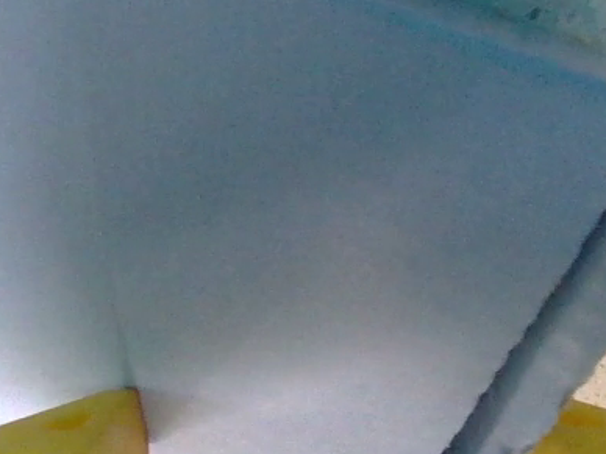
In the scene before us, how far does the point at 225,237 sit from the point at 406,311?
23 mm

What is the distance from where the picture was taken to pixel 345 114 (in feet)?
0.199

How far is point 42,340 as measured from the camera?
9.1 centimetres

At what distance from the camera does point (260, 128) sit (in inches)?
2.52

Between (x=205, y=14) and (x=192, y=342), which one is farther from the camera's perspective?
(x=192, y=342)

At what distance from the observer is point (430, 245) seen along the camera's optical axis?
2.58 inches

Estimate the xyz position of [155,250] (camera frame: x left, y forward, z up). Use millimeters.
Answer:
(18, 76, -3)

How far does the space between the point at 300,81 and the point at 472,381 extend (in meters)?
0.041

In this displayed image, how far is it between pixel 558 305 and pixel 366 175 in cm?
2.4

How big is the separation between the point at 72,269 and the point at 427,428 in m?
0.051

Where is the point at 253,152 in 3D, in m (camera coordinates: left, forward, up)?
(0.005, 0.066, 0.008)

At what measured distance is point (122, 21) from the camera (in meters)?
0.062

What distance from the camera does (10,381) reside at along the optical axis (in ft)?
0.326

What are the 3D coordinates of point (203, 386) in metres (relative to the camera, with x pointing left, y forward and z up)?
(0.014, 0.086, -0.022)

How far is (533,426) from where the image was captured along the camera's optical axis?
0.240ft

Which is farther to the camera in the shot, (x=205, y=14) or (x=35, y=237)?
(x=35, y=237)

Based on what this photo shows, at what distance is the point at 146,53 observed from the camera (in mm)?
63

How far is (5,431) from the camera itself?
7.8cm

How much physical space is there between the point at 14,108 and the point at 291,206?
0.114ft
